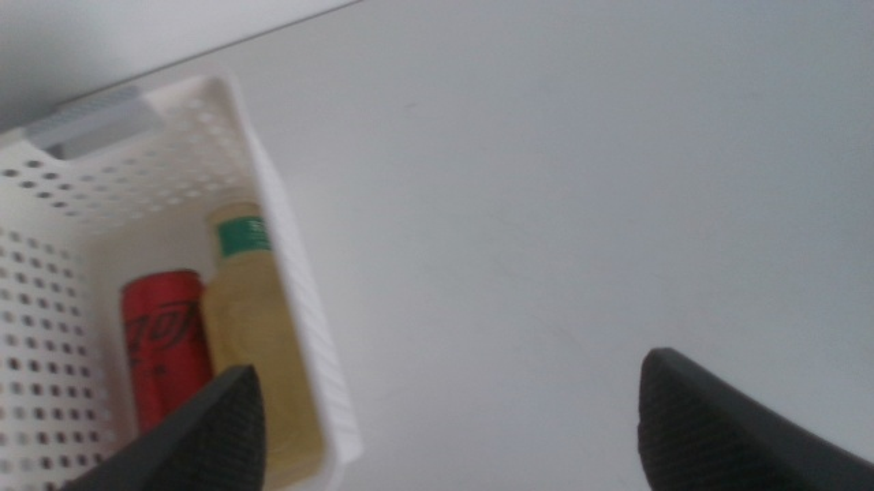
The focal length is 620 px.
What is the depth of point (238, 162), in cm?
46.6
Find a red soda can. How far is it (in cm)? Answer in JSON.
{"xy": [168, 347], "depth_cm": 39.1}
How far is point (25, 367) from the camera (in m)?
0.367
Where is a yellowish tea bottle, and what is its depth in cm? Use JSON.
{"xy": [253, 340], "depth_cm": 37.7}
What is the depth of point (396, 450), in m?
0.439
